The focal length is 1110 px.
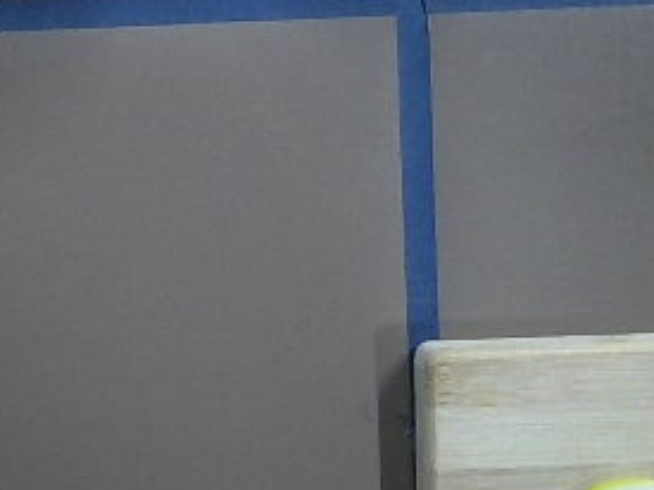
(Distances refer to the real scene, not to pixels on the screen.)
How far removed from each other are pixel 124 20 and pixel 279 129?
5.8 cm

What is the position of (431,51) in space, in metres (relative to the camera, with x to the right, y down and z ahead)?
(0.032, -0.059, 0.344)

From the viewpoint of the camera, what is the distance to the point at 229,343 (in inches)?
13.43

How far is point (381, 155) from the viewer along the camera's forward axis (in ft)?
1.129

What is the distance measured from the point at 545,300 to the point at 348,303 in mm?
61

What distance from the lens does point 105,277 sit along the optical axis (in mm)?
334

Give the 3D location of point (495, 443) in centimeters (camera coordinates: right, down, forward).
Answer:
(4.9, 5.9, 34.0)

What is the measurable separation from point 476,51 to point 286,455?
137mm

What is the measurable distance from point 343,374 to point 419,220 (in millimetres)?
53

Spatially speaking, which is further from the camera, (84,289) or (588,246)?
(588,246)

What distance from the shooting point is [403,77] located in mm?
343

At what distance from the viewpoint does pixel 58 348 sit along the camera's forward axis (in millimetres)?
334

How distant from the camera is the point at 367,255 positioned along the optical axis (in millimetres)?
345

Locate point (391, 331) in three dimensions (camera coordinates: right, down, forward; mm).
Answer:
(19, 27, 348)

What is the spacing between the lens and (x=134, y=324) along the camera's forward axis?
336 millimetres

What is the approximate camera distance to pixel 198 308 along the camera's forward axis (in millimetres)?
339

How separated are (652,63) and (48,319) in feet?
0.661

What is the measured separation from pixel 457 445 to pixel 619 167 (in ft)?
0.325

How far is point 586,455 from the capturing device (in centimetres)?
34.4
